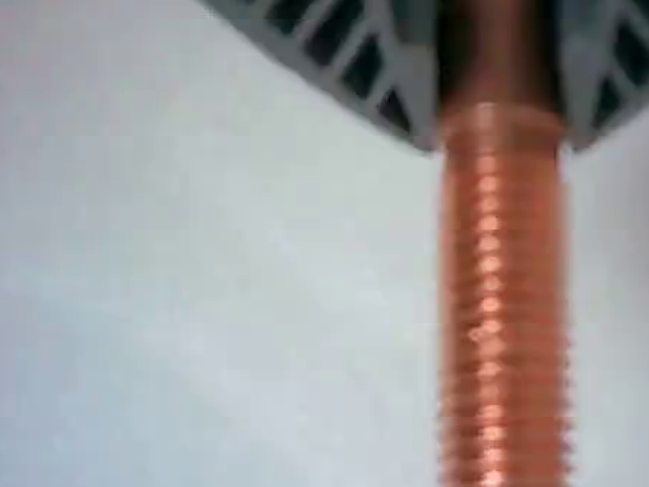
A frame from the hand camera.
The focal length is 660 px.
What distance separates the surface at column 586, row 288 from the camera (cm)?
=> About 17.1 centimetres.
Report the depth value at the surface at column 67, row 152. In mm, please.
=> The depth is 147 millimetres.
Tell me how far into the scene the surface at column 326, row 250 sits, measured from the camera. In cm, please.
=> It's about 16.2 centimetres away.
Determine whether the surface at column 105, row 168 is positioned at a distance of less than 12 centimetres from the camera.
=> No.
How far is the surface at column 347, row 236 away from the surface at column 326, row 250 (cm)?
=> It comes to 0.6 centimetres.
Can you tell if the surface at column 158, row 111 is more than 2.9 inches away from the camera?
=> Yes.
